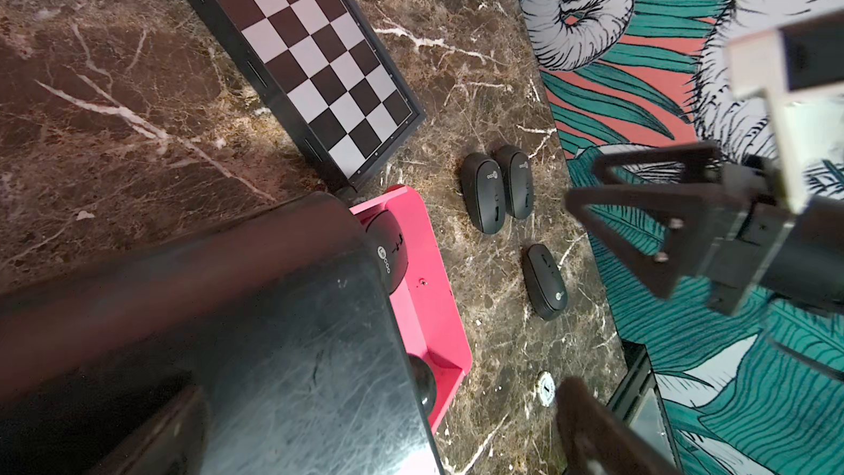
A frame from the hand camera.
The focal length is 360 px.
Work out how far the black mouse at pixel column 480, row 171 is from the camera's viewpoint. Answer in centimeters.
43.5 cm
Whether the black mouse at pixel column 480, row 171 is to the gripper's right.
yes
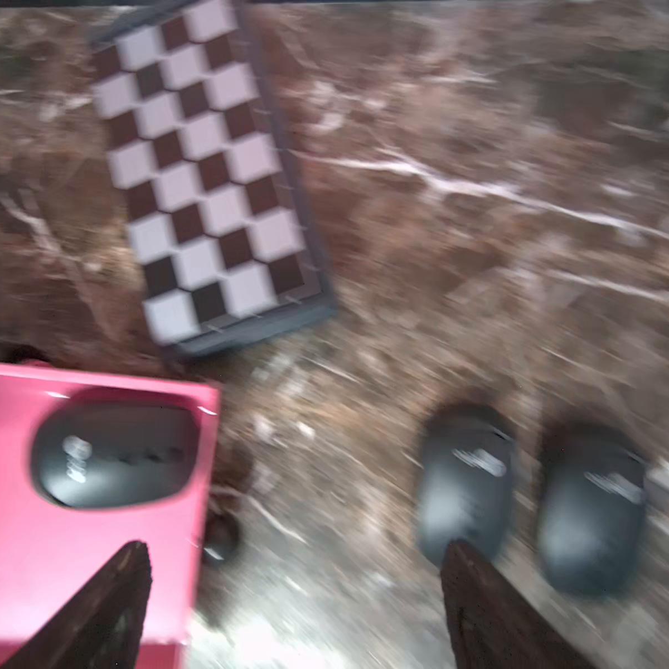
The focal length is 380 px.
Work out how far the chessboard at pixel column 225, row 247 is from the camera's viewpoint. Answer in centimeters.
25.0 cm
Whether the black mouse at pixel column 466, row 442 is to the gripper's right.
yes
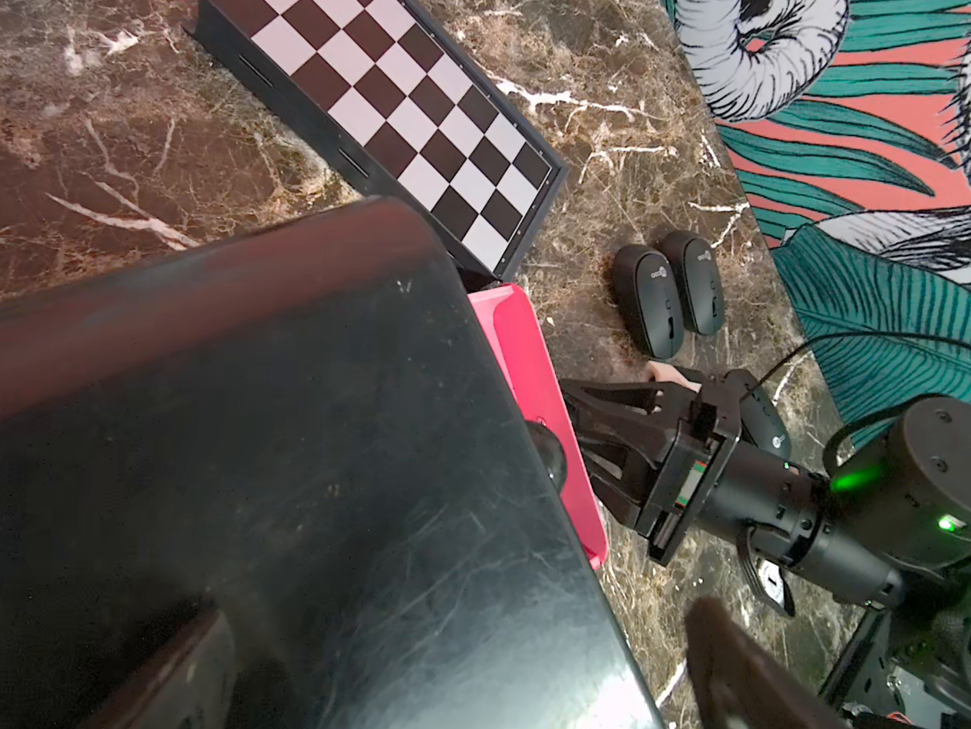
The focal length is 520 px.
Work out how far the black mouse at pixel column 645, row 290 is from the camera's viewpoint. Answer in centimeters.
42.4 cm
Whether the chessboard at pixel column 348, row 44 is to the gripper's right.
no
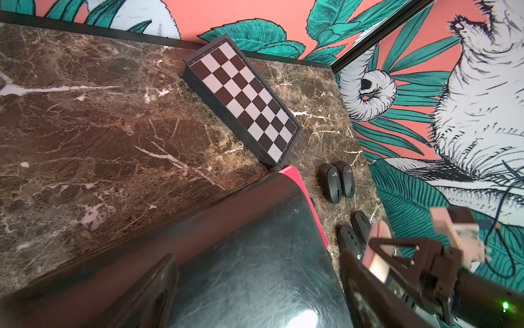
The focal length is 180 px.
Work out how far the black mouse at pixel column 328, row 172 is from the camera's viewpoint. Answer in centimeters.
44.3 cm
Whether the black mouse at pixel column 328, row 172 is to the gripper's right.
yes
